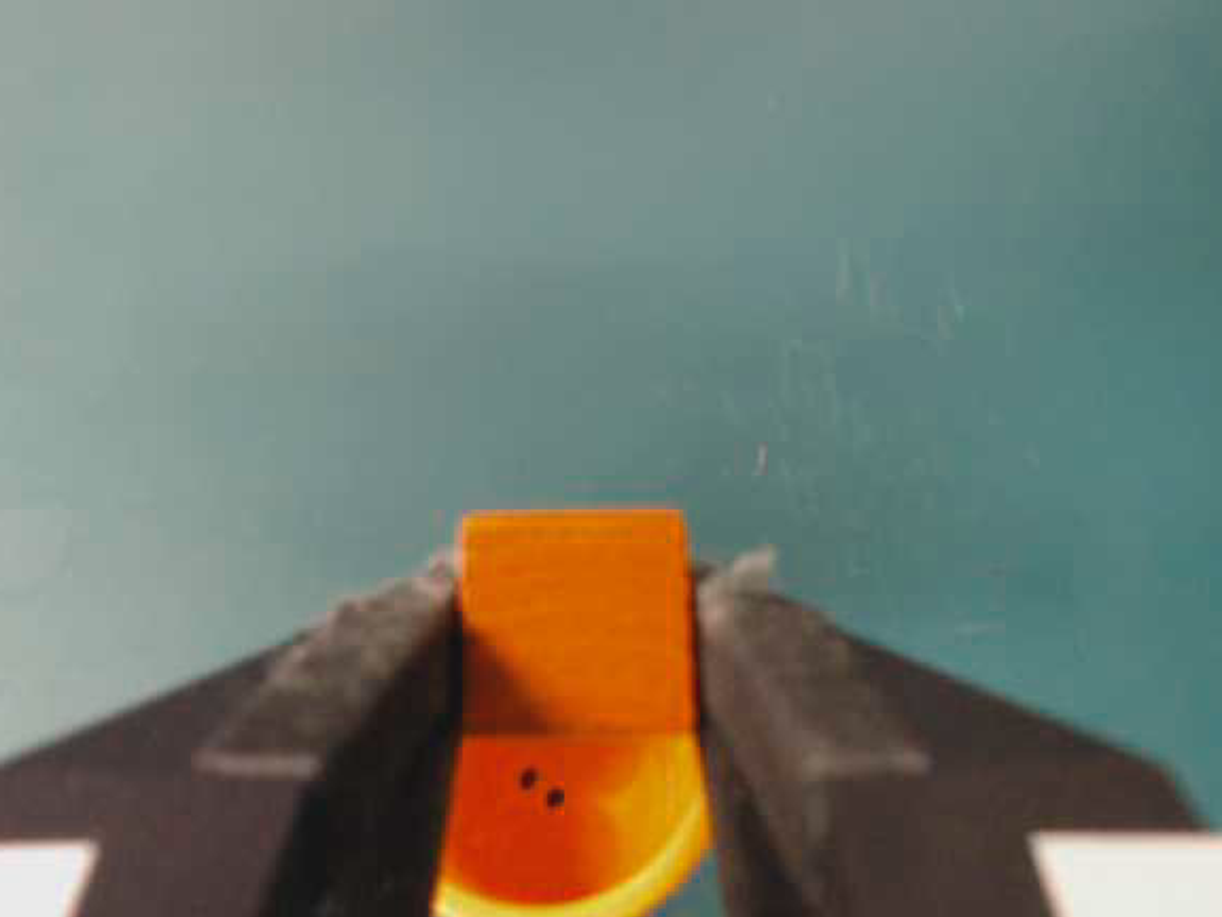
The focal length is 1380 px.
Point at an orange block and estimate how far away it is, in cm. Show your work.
Position in the image: (571, 623)
Edges: (463, 725), (694, 725)
Apparent size = 694 - 463 = 231 px
Physical size ≈ 2.3 cm
Distance = focal length * physical size / apparent size = 1380 * 2.3 / 231 = 13.7 cm
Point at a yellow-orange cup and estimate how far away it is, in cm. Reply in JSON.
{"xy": [567, 843], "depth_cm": 22.9}
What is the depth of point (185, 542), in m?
0.269
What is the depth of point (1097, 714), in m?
0.261
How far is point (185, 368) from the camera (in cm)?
27.8
